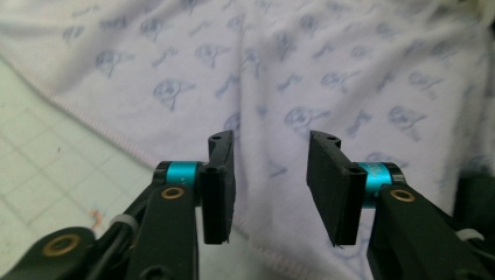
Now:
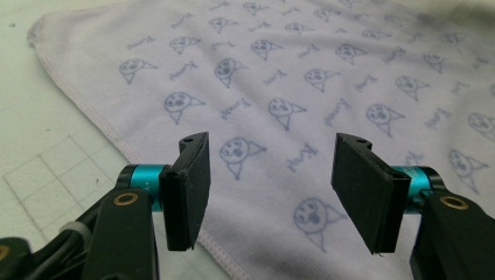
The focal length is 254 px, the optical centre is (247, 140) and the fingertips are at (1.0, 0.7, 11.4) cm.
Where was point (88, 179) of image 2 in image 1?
[49, 148]
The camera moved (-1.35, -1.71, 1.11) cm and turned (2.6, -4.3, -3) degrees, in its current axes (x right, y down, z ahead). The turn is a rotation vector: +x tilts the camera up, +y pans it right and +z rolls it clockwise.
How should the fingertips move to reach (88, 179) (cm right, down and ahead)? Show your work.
Same point in image 1: (49, 148)
Lens distortion: small
Corrected for the turn = (49, 148) rotated by (-2.6, 4.3, 3) degrees = (77, 149)
Shift in y = 149 - 179 = -30 px
Pixels from centre = 149 - 140 = 9 px
Depth = (focal length * move down - pixels from centre * move ahead) / shift = (254 * (-1.71) - 9 * 1.11) / (-30) = (-434.34 - 9.99) / (-30) = -444.33 / (-30) = 14.8 cm
Right of the camera = (x - centre x) * depth / focal length = (88 - 247) * 14.8 / 254 = -9.3 cm
Down from the camera = (y - centre y) * depth / focal length = (179 - 140) * 14.8 / 254 = 2.3 cm
Offset = (right, down, depth) - fingertips = (-9.3, 2.3, 14.8) - (1.0, 0.7, 11.4) = (-10.3, 1.6, 3.4) cm
Between the fingers? no
